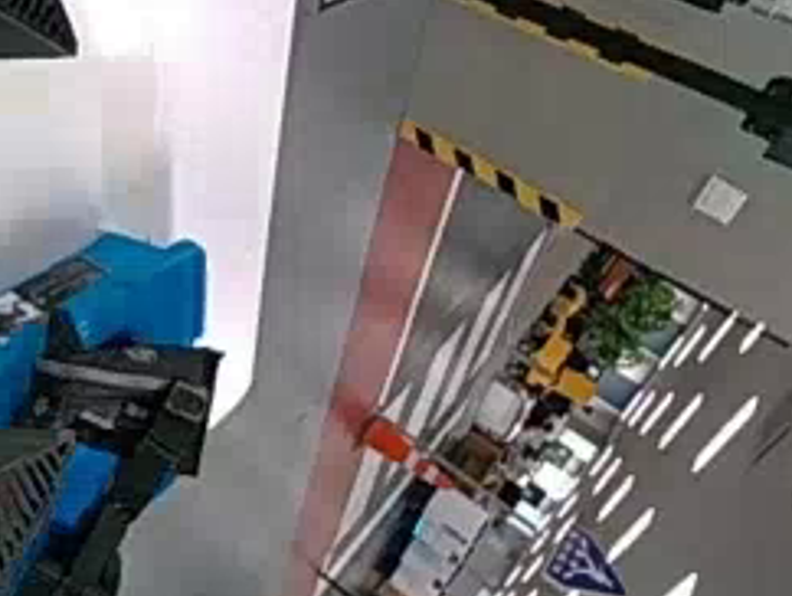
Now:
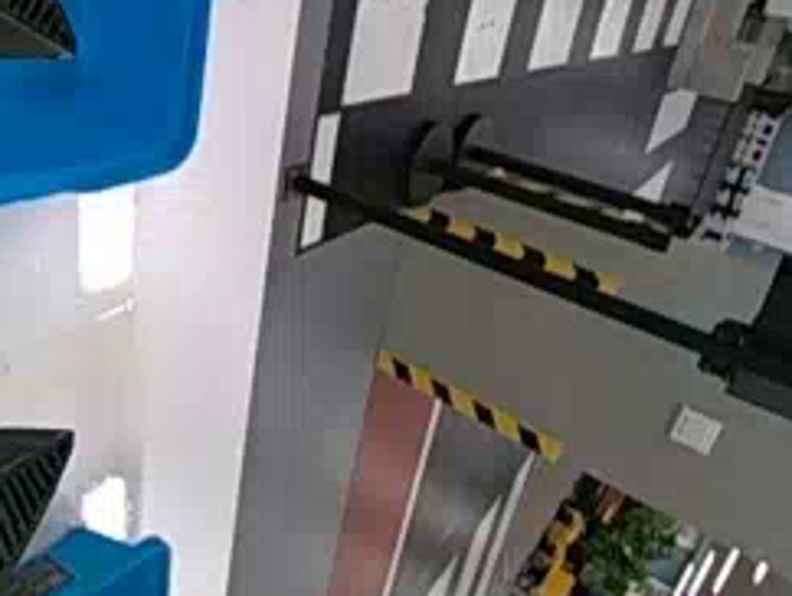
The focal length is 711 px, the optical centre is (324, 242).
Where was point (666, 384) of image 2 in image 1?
[696, 155]
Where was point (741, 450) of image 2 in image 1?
[764, 220]
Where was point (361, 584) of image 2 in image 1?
[376, 343]
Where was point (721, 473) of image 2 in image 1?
[741, 243]
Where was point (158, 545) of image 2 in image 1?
[193, 248]
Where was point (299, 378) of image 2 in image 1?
[321, 144]
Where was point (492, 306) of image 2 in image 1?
[523, 72]
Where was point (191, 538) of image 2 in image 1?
[223, 259]
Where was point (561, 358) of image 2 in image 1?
[590, 127]
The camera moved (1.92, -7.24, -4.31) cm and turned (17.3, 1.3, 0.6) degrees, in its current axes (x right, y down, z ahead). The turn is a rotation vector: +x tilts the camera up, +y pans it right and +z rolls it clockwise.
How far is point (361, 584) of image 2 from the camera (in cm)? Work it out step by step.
Match in image 1: (376, 343)
Lens distortion: small
Without the rotation = (376, 343) rotated by (-17.3, -1.3, -0.6) degrees = (366, 578)
Disparity in y = 578 − 584 = -6 px, too small to triangulate
Estimated depth ≈ 397.4 cm
